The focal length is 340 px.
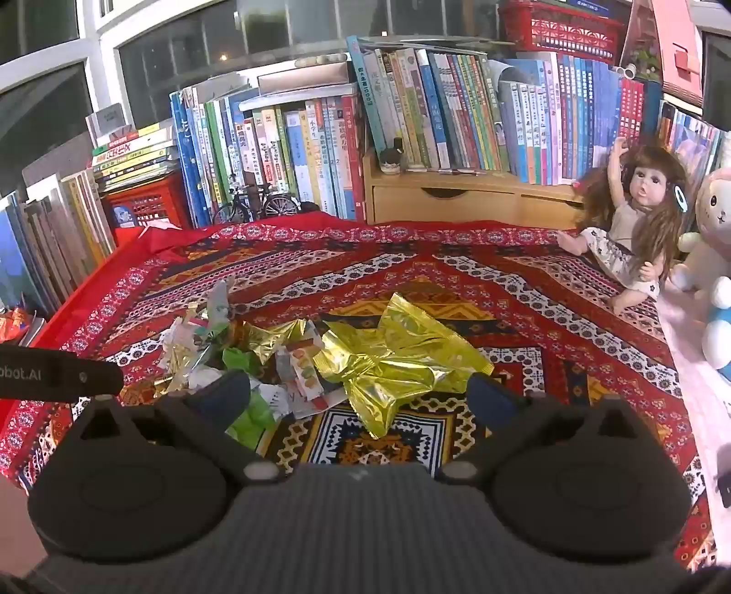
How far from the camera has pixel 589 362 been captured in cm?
32.3

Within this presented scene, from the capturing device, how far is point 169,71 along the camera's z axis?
2.312 feet

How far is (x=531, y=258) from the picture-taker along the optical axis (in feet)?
1.59

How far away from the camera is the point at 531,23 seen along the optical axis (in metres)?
0.37

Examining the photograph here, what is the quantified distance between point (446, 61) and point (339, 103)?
195 mm

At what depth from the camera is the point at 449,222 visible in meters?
0.55

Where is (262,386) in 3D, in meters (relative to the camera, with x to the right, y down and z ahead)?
(-0.092, 0.088, 0.298)

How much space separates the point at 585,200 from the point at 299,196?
1.707ft

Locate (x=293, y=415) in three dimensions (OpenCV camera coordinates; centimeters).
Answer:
(-6.8, 12.1, 31.7)

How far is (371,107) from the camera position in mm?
506

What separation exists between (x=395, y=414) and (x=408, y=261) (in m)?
0.26

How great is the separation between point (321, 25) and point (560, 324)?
0.79m

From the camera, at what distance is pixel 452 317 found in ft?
1.31

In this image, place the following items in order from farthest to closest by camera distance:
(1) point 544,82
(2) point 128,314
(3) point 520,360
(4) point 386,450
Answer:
(2) point 128,314 → (1) point 544,82 → (3) point 520,360 → (4) point 386,450

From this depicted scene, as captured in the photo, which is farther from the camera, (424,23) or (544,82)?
(424,23)

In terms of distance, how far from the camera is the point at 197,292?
48.3cm

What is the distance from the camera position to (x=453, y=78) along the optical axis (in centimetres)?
47.3

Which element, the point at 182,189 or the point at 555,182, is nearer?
the point at 555,182

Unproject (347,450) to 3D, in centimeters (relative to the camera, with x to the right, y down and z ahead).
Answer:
(-1.3, 14.3, 28.5)

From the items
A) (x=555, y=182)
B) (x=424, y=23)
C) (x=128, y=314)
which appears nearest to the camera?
(x=128, y=314)

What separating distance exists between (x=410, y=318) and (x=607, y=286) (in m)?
0.32

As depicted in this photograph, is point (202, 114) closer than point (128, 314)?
No

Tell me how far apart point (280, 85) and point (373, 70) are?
16.3 cm
